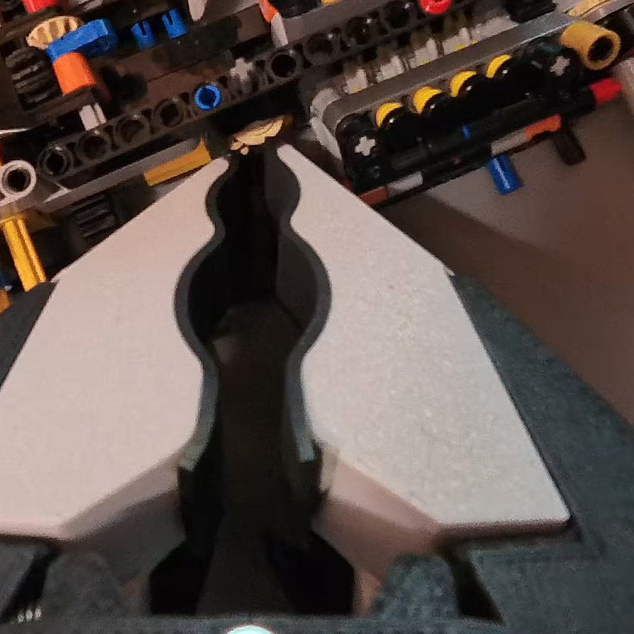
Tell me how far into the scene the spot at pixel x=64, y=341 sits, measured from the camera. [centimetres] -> 8.3 centimetres.
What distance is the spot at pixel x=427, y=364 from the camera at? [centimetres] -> 8.4 centimetres.
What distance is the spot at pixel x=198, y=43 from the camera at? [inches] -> 5.5 inches.
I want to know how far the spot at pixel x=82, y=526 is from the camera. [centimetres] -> 6.5 centimetres.
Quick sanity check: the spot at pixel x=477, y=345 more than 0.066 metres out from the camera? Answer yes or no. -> Yes.
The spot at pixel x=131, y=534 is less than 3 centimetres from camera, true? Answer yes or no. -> No.
